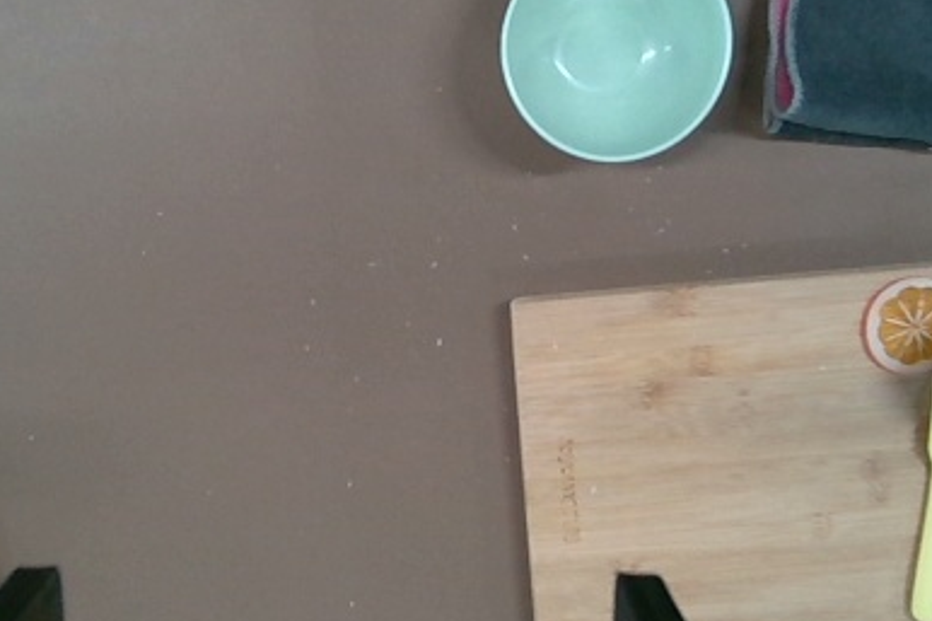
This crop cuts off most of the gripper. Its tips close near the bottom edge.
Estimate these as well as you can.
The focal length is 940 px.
Would a 200 millimetres advance of the TCP along its approach vector fall short of the green bowl at x=614, y=39? True or false?
true
How far do the fingertips need to slide left or right to match up with the green bowl at x=614, y=39, in millimeters? Count right as positive.
129
Given the wrist camera frame, should the end effector be moved up or down to point directly at the green bowl at x=614, y=39?
up
